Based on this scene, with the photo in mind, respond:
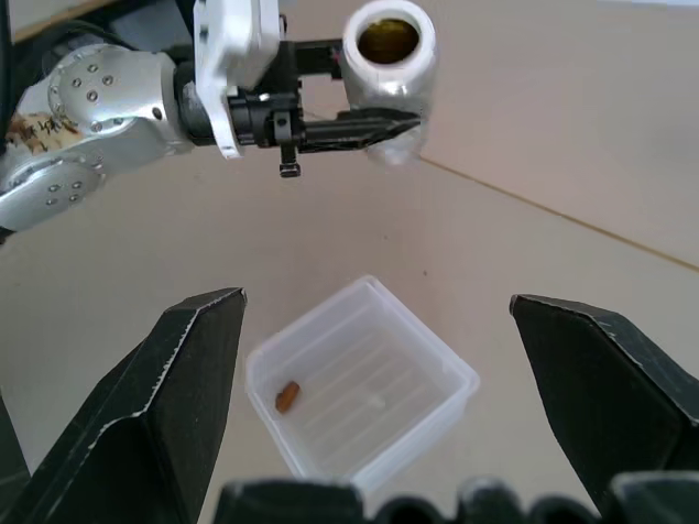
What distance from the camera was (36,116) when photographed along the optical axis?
0.220m

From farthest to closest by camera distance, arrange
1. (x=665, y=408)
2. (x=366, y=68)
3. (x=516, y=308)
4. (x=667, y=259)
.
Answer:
1. (x=667, y=259)
2. (x=366, y=68)
3. (x=516, y=308)
4. (x=665, y=408)

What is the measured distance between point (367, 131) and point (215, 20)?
8.7 cm

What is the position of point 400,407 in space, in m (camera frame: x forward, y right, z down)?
(0.259, 0.030, 0.087)

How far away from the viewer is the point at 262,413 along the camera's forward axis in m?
0.276

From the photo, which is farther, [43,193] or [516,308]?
[43,193]

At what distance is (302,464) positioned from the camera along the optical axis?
25.0 cm

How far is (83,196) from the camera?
0.806 feet

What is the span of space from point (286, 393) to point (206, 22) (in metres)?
0.210

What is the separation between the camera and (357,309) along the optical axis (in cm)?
31.0

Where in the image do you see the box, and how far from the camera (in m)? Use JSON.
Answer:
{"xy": [444, 367], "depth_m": 0.270}

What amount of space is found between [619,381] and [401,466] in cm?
19.3

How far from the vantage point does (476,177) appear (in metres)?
0.378

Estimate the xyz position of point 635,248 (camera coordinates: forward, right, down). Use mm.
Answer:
(298, 197, -10)

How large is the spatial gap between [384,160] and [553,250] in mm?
139

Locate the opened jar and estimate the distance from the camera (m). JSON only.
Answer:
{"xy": [391, 47], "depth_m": 0.224}

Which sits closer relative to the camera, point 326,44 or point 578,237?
point 326,44

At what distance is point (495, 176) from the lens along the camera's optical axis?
0.374 metres

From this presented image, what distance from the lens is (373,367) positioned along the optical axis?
0.922ft
